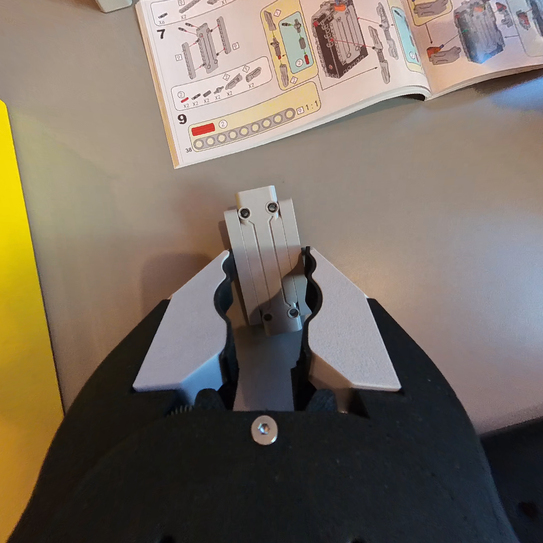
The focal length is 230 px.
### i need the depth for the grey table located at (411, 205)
15.4 centimeters

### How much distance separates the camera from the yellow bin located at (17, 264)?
14.3 centimeters

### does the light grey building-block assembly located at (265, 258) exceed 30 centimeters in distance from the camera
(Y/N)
N

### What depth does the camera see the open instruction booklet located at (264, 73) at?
15.6 centimeters

